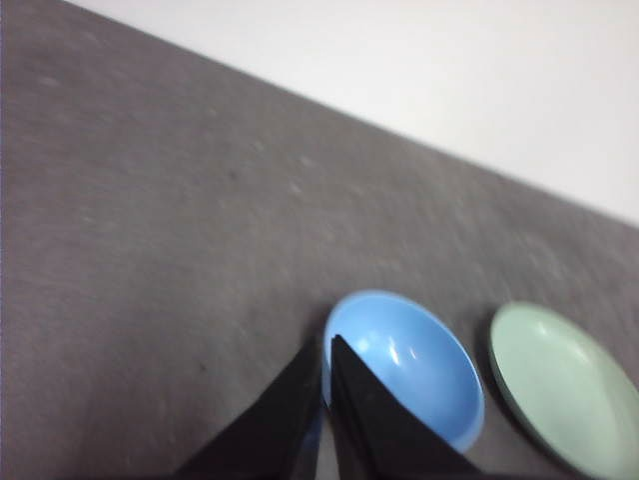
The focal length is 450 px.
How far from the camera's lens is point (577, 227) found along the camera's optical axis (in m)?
0.857

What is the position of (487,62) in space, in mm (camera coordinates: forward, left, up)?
(720, -254, 281)

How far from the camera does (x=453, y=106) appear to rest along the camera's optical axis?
0.771 m

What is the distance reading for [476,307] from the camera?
53.4cm

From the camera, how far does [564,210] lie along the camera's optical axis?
0.888 metres

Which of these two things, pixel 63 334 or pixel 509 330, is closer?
pixel 63 334

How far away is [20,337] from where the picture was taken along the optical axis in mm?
291

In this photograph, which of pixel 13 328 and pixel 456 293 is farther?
pixel 456 293

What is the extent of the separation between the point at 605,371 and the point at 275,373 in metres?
0.404

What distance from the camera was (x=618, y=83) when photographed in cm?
76.3

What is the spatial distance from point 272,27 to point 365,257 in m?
0.380

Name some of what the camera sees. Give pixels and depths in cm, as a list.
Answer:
- blue bowl (409, 369): 39.2 cm
- green plate (565, 385): 49.9 cm

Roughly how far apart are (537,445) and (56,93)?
58.8 cm

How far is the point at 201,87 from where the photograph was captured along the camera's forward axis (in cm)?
61.4

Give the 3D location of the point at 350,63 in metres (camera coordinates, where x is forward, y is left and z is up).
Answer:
(0.704, -0.037, 0.274)

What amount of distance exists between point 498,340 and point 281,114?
420 millimetres

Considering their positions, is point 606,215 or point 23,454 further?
point 606,215

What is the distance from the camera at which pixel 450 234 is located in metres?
0.629
